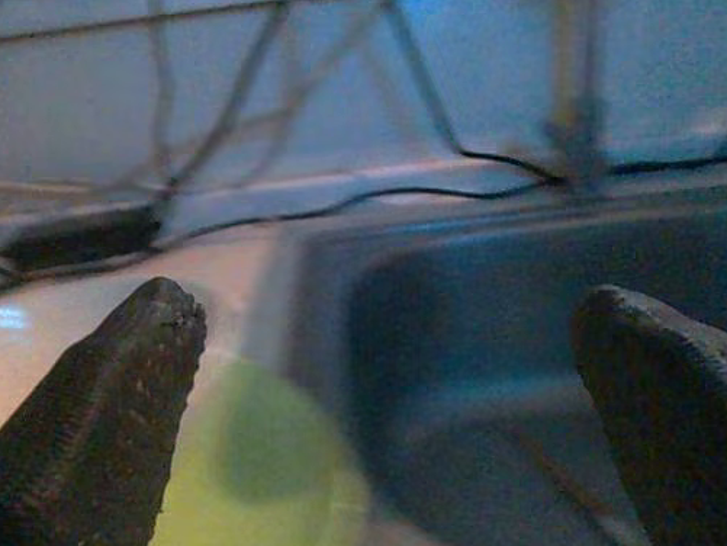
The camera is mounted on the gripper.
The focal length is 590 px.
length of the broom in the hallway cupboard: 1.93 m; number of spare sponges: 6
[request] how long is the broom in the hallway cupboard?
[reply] the broom is 1.93 m long.
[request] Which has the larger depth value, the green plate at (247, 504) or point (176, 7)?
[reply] point (176, 7)
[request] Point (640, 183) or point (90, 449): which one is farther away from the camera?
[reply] point (640, 183)
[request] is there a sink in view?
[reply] yes, there's a sink
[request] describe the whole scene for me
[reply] two dark gripper fingers reach in over a counter with a dark sink on the right. a rounded yellow-green item sits at the bottom, partly behind the left finger. black cables run along the back by a pale wall, and the picture is quite blurry.
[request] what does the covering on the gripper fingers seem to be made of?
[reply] it looks like a dark, textured rubbery material.
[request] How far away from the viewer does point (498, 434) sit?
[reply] 20.8 inches
